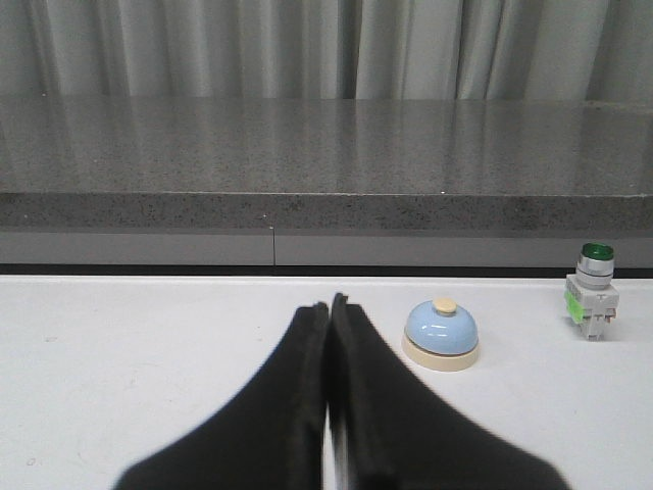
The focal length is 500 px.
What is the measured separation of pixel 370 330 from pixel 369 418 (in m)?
0.035

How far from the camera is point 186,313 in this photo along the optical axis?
47.8 centimetres

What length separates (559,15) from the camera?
1085 millimetres

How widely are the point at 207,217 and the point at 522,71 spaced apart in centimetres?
90.1

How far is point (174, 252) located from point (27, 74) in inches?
32.78

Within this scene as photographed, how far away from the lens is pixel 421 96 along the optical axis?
3.596 ft

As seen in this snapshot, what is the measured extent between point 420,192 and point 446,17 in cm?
66.1

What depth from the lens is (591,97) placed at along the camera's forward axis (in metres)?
1.145

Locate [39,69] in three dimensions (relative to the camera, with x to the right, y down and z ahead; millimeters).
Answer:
(-642, -340, 1125)

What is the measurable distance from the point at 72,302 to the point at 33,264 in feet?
0.307

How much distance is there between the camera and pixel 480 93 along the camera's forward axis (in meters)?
1.095

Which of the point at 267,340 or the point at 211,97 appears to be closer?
the point at 267,340

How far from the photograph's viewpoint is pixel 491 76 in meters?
1.088

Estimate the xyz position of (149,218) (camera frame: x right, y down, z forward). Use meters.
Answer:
(-0.183, -0.004, 0.518)

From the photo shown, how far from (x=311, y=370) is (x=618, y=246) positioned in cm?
53.4

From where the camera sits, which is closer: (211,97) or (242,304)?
(242,304)

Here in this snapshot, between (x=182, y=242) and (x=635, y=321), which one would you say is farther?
(x=182, y=242)

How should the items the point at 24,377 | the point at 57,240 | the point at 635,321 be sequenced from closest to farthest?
the point at 24,377
the point at 635,321
the point at 57,240

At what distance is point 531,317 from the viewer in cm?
47.3

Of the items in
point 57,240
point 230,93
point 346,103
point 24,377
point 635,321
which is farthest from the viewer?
point 230,93

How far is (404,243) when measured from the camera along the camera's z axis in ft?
1.770

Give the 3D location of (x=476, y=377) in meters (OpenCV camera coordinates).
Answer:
(0.118, 0.123, 0.399)

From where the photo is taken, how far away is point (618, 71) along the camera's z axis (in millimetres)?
1146
